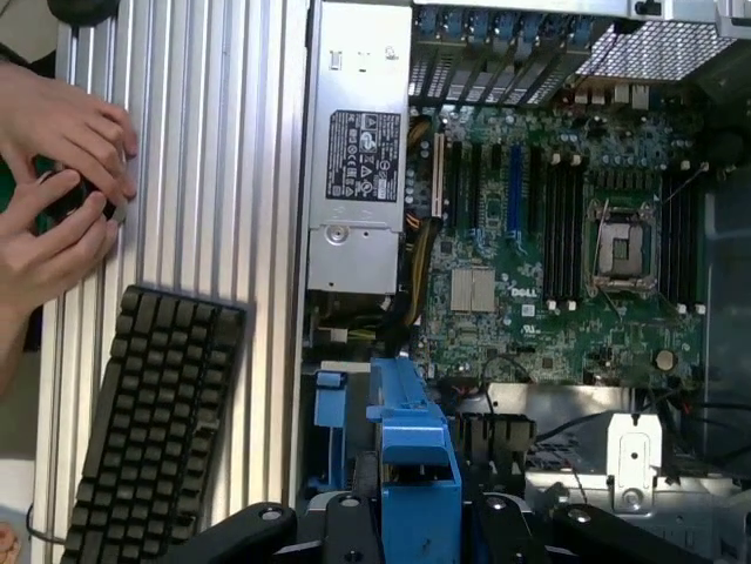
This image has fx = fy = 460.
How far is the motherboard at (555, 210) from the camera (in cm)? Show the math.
Actual size ≈ 28.4 cm
Edges: (555, 109), (555, 382)
Size in pixels = 382 − 109 = 273 px
Distance from the camera = focal length × actual size / size in pixels = 460 × 28.4 / 273 = 47.9 cm
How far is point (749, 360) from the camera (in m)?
0.430
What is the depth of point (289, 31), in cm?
49.3
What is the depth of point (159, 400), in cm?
45.0
